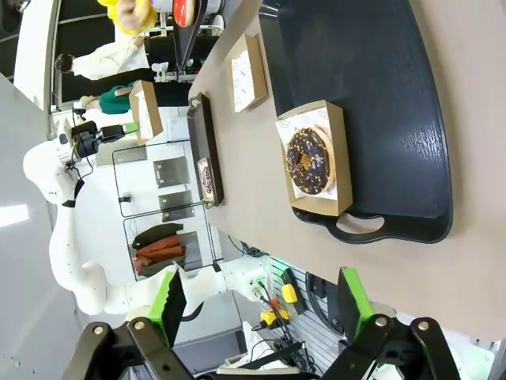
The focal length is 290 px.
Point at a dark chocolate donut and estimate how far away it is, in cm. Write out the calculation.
Pixel: (308, 161)
Endpoints: (303, 128), (313, 194)
Size in pixels = sqrt((313 - 303)^2 + (194 - 128)^2) = 67 px
Physical size ≈ 9.3 cm
Distance = focal length * physical size / size in pixels = 290 * 9.3 / 67 = 40.3 cm
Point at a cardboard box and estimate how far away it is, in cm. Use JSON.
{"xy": [143, 103], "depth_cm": 63.8}
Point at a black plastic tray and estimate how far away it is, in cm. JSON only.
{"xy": [353, 55], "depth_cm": 30.6}
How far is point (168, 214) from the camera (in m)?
4.360
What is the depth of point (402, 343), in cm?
8.2
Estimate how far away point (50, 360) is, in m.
2.125
